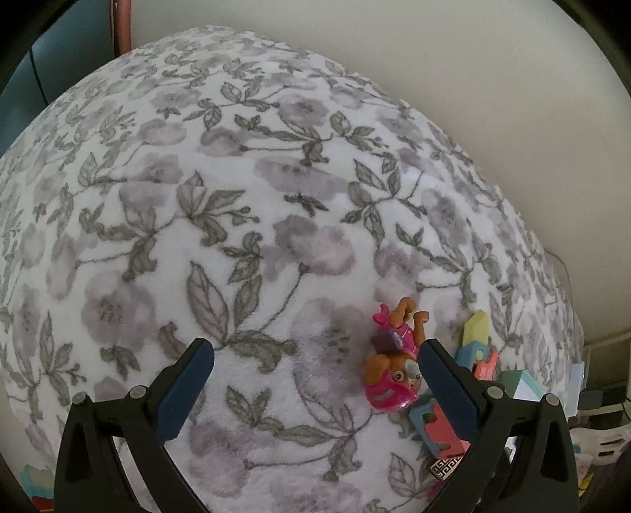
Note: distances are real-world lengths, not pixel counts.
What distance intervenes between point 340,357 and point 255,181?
0.154 m

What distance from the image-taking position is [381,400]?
0.142 metres

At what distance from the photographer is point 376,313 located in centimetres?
18.6

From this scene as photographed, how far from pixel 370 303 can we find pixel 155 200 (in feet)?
0.658

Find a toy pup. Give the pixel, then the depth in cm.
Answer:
[392, 367], 14.7 cm

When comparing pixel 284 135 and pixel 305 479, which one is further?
pixel 284 135

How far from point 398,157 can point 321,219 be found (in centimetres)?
14.4

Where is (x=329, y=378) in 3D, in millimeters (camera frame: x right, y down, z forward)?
(11, 76, 162)

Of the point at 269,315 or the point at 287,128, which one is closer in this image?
the point at 269,315

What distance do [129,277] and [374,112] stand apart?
348 mm

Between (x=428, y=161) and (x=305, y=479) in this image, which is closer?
(x=305, y=479)

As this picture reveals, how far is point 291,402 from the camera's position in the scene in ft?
0.491

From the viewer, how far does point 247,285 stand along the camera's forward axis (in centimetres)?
16.8

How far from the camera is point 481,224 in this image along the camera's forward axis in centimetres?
25.9

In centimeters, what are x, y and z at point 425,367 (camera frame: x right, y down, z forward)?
(5.1, 4.4, 9.8)

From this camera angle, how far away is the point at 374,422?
0.157 meters

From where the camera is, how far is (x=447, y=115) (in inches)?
12.22

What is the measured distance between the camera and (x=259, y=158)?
0.206m
